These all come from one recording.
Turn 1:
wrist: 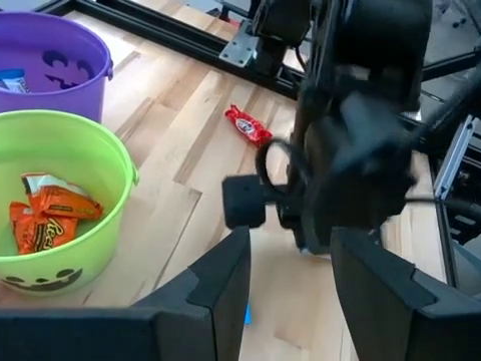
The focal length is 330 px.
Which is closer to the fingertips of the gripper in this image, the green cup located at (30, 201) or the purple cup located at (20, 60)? the green cup
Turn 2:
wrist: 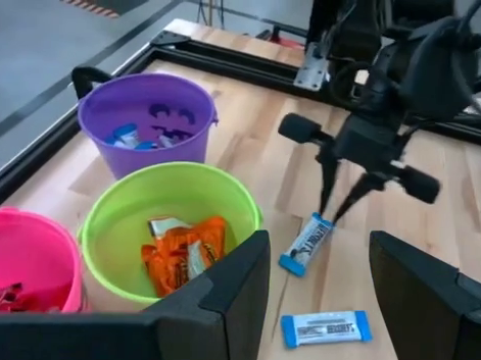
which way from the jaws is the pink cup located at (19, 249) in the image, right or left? left
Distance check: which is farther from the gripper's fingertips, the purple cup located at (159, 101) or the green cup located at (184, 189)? the purple cup
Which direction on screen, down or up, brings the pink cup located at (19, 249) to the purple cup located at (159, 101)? up
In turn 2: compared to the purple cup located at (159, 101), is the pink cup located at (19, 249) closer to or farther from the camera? closer
